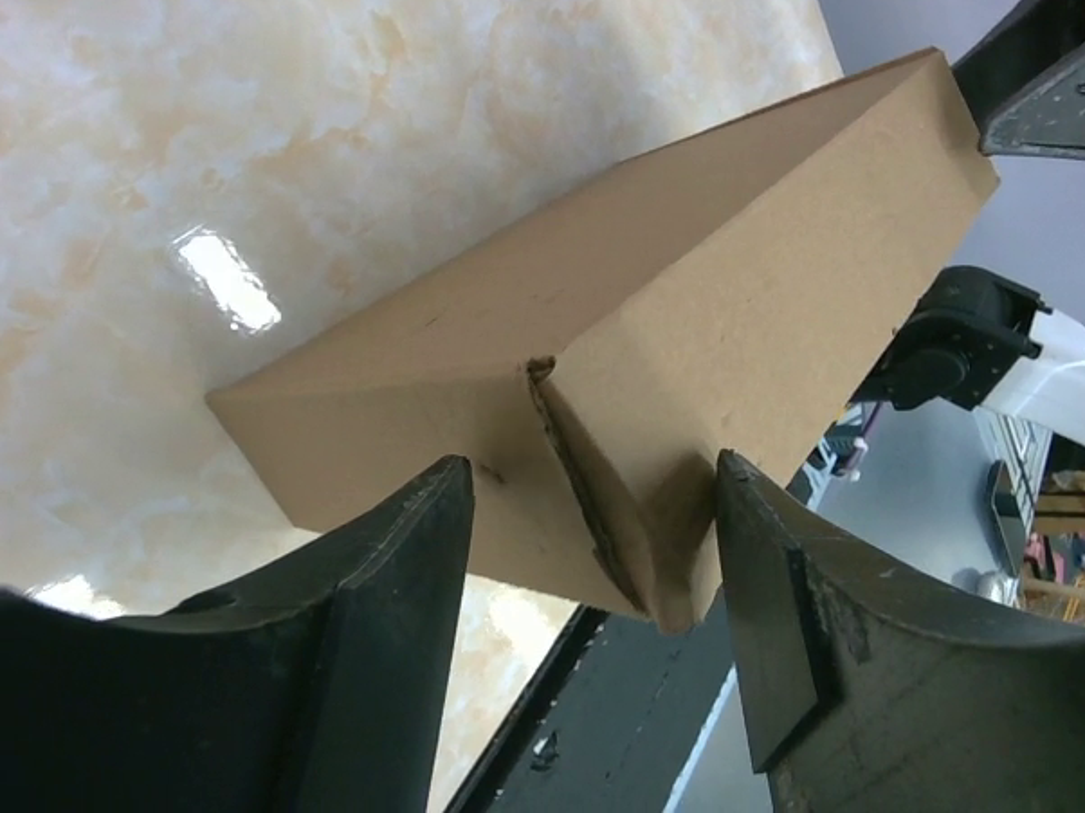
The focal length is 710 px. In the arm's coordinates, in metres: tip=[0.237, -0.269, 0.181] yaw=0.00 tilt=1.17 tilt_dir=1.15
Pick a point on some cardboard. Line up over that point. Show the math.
Cardboard: pixel (698, 303)
Spot straight below the gripper: (590, 472)
Offset right in the picture ≈ 0.018 m
Offset up in the picture ≈ 0.037 m
Picture right, in the arm's axes = (cos(yaw), sin(yaw)) = (cos(0.00), sin(0.00)) = (1.000, 0.000)
Picture up, in the arm's axes = (-sin(yaw), cos(yaw)) = (0.000, 1.000)
Move = offset right × picture right + offset up × picture up = 0.018 × (1.000, 0.000) + 0.037 × (0.000, 1.000) = (0.018, 0.037) m
New position = tip + move = (0.237, -0.269) + (0.018, 0.037) = (0.255, -0.232) m
Length of the move = √(0.018² + 0.037²) = 0.041 m
Lined up before moving (within 0.02 m)? 0.041 ≥ 0.02, so no
